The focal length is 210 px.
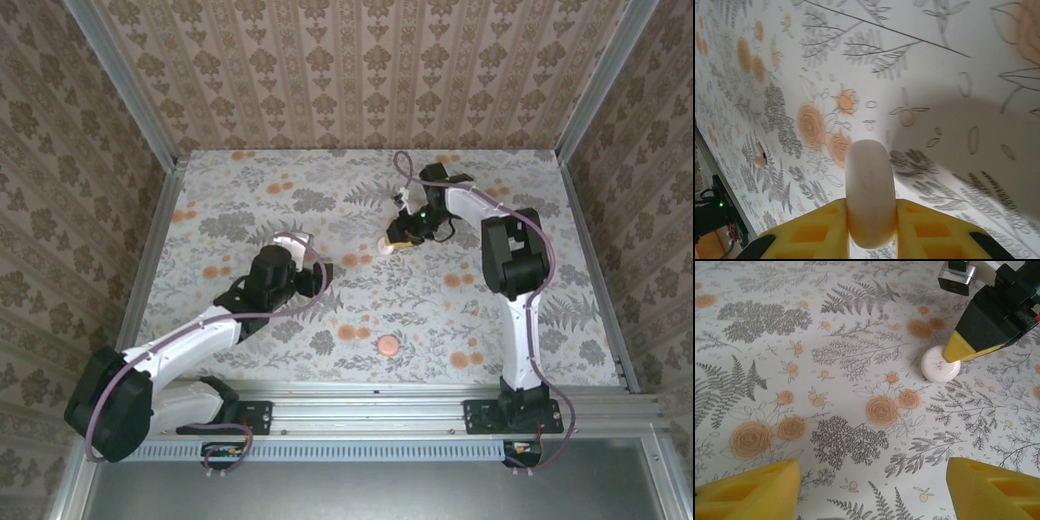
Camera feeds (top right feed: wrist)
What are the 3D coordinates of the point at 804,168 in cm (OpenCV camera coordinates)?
(-6.3, 3.8, 20.5)

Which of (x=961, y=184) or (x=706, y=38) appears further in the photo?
(x=706, y=38)

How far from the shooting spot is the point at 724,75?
318 mm

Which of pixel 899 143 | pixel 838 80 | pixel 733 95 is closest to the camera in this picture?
pixel 899 143

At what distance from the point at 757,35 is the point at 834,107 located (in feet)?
0.439

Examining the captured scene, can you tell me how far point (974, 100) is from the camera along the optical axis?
89 millimetres

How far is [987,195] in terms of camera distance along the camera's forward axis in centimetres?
9.4

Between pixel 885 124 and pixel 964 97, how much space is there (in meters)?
0.048

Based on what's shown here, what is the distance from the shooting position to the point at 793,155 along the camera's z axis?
8.46 inches

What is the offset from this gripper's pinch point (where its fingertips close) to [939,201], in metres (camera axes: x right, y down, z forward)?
(0.036, 0.003, 0.018)

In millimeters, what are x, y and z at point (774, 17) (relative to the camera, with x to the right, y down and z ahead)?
(-83, -99, 184)

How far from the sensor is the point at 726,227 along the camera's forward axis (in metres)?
0.619

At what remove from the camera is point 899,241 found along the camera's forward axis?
70mm

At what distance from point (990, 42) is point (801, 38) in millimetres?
135

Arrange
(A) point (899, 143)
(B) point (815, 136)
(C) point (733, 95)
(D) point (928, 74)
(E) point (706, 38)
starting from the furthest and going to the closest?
(E) point (706, 38), (C) point (733, 95), (B) point (815, 136), (A) point (899, 143), (D) point (928, 74)

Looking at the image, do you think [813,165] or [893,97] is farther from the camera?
[813,165]

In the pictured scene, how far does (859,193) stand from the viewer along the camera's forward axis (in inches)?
3.08

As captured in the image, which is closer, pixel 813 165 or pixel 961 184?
pixel 961 184

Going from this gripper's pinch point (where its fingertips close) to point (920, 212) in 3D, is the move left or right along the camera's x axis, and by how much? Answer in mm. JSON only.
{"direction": "right", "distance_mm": 17}

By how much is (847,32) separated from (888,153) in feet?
0.256

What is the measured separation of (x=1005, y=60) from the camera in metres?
0.079

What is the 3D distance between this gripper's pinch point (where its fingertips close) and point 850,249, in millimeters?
110

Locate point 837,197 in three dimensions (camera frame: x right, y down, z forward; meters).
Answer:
(-0.026, 0.057, 0.176)

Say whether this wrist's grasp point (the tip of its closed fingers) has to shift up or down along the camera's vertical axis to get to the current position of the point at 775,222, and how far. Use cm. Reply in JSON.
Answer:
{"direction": "down", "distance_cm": 9.9}

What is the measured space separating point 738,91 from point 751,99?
0.155 ft

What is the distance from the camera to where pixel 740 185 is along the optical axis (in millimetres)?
390

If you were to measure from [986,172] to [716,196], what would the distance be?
609mm
